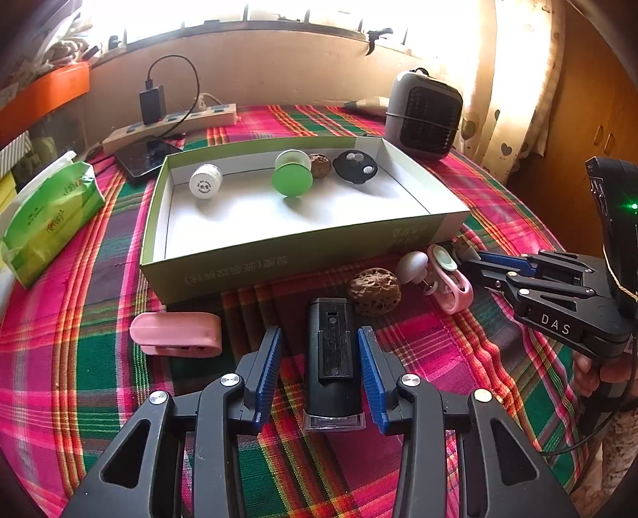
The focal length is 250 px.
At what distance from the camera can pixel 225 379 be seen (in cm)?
7.6

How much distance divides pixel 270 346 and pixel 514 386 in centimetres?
16.2

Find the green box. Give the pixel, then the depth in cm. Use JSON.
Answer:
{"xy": [279, 267], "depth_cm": 14.0}

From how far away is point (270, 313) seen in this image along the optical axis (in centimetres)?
13.5

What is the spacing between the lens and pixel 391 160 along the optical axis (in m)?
0.25

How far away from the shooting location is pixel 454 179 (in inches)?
11.98

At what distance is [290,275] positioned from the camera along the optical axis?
5.89 inches

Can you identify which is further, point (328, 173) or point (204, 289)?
point (328, 173)

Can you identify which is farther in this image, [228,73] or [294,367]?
[228,73]

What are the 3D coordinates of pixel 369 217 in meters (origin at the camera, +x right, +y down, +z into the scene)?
(0.043, -0.045, 0.204)

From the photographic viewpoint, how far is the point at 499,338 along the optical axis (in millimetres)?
138

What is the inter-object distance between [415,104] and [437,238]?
0.706 feet

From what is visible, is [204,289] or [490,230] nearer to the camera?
[204,289]

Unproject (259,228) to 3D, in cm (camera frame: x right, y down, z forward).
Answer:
(-4.4, -3.2, 17.8)

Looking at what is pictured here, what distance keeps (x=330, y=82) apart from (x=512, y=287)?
1.943ft

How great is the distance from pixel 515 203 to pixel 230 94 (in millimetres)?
614

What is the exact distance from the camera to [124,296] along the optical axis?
12.5 centimetres

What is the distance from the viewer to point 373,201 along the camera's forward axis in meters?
0.22
